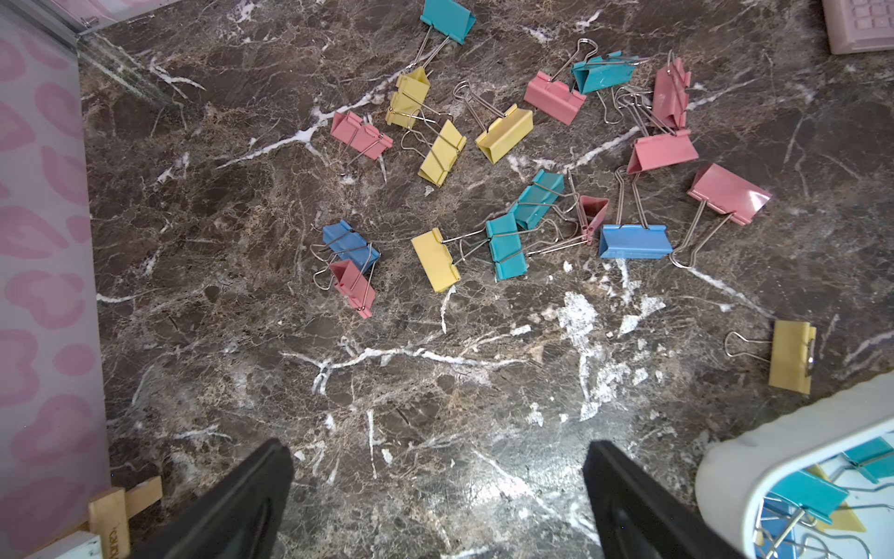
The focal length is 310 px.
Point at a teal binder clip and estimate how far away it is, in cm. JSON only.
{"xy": [600, 72], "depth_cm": 27.8}
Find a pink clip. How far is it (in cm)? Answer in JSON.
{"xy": [370, 142], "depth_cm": 29.3}
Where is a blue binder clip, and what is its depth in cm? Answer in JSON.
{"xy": [625, 241], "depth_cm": 26.4}
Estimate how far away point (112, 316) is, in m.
0.328
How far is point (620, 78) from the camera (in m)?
0.288
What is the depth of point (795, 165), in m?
0.272
